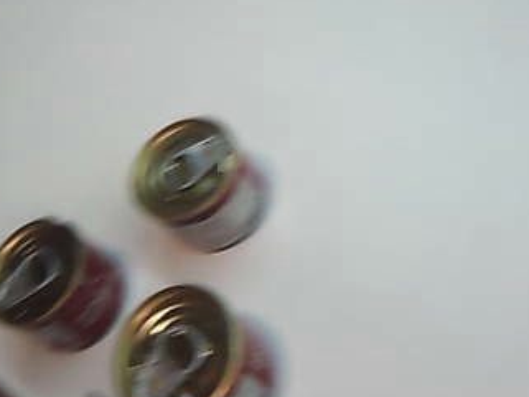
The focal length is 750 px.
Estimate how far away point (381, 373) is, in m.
0.285
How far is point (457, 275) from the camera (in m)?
0.294
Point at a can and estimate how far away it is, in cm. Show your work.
Pixel: (183, 345)
Edge pixels: (123, 336), (275, 388)
Span in the image = sqrt((275 - 123)^2 + (388 - 336)^2) = 161 px
Physical span ≈ 6.5 cm
Depth = focal length * physical span / span in the image = 750 * 6.5 / 161 = 30.3 cm
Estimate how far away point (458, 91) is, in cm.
34.3
